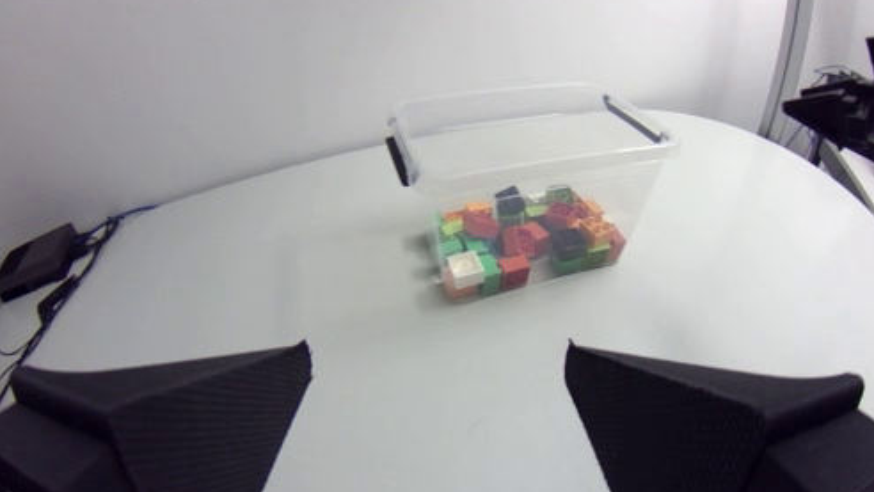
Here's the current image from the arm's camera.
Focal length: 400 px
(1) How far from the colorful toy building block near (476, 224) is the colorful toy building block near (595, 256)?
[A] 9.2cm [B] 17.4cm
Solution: B
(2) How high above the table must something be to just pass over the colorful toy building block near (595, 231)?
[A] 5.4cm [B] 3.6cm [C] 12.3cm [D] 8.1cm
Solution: D
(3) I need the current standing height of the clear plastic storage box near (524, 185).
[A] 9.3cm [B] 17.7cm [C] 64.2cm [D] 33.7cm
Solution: B
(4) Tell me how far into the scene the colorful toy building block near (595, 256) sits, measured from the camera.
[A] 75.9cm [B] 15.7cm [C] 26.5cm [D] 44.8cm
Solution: D
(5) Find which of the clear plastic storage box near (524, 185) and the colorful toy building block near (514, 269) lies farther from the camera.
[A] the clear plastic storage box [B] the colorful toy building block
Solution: B
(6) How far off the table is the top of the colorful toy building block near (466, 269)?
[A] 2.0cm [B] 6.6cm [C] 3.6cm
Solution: B
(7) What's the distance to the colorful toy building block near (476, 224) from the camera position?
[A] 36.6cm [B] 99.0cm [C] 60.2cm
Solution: A
